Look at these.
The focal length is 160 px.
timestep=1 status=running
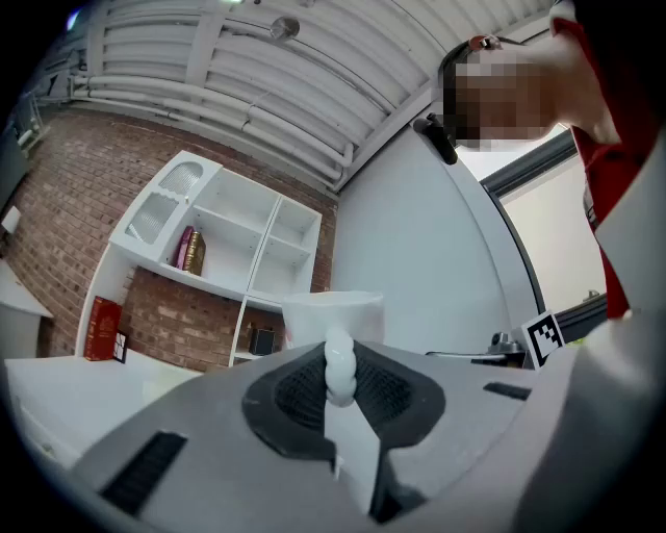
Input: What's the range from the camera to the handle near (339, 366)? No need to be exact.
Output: 4 inches.
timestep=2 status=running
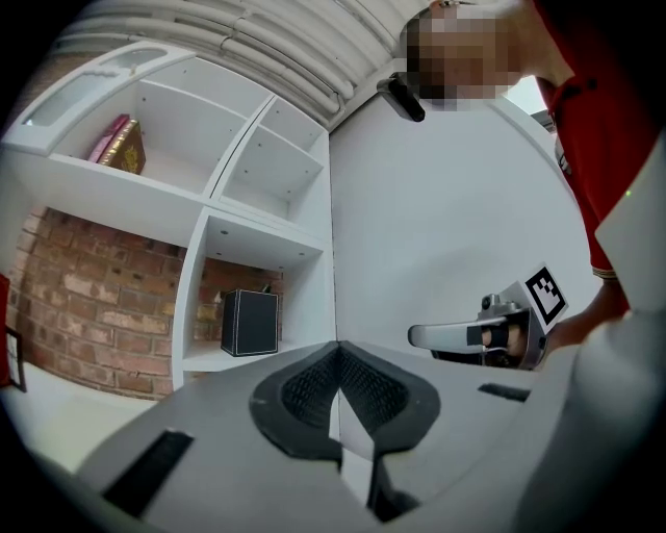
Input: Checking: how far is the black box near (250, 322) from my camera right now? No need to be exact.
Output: 10 inches.
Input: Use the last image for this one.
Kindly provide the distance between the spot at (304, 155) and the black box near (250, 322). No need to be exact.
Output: 21 inches.
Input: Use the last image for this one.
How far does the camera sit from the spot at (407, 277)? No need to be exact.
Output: 23 inches.
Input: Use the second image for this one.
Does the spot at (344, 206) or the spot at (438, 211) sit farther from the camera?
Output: The spot at (344, 206).
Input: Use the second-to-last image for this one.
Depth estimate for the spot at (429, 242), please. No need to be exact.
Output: 27 inches.
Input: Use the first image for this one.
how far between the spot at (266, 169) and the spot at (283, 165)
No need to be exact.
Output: 8 inches.
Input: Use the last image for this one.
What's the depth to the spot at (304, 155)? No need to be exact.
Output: 18 inches.
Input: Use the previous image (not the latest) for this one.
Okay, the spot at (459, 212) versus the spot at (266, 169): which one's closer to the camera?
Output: The spot at (459, 212).
